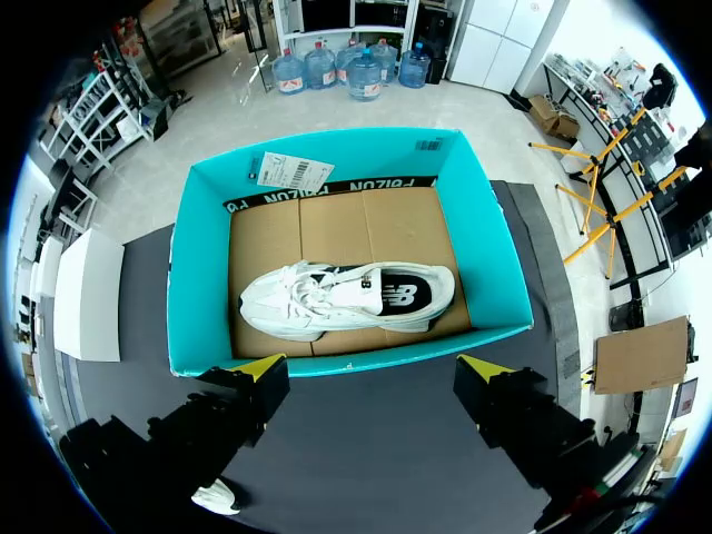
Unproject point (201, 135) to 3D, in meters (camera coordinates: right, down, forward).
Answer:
(-1.580, -1.284, 1.440)

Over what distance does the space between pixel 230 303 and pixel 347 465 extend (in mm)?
330

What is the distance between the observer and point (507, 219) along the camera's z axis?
16.61 inches

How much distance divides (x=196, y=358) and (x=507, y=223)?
0.580m

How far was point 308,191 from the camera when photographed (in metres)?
0.377

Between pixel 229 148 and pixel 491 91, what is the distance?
2832mm

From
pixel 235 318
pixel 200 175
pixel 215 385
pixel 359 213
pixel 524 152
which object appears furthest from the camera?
pixel 524 152

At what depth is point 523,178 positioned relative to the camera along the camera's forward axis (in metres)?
1.453

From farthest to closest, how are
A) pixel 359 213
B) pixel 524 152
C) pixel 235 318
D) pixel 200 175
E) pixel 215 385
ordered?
1. pixel 524 152
2. pixel 359 213
3. pixel 235 318
4. pixel 200 175
5. pixel 215 385

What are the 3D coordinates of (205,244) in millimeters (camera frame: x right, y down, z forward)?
(-249, -44, 282)

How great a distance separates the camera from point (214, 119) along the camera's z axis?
1.502 meters

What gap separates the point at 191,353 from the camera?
8.28 inches

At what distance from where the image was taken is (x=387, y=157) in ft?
1.062

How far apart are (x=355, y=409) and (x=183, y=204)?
0.384 metres

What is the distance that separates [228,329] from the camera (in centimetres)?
31.8

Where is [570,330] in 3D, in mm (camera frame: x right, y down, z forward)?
(433, 125, 365)

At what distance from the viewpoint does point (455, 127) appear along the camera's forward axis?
1.564 meters

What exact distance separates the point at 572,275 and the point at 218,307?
1899mm

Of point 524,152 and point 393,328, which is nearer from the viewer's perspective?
point 393,328

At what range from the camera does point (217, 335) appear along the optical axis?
282 mm

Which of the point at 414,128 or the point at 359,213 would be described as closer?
the point at 414,128

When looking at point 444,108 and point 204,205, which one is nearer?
point 204,205

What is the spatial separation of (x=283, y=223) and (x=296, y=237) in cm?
3.9
